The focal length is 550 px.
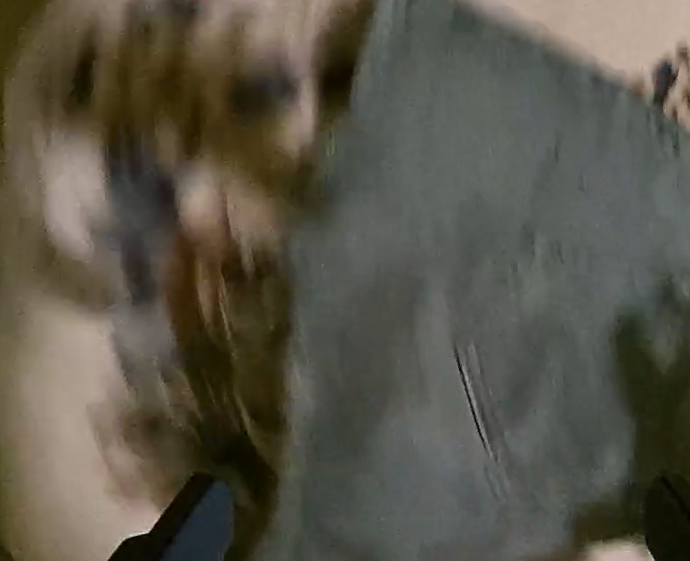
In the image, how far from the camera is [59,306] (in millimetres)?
173

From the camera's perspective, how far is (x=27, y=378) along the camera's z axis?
6.82 inches

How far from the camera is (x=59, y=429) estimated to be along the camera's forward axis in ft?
0.60

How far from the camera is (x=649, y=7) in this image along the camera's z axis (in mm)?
229

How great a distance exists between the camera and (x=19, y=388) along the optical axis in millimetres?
172
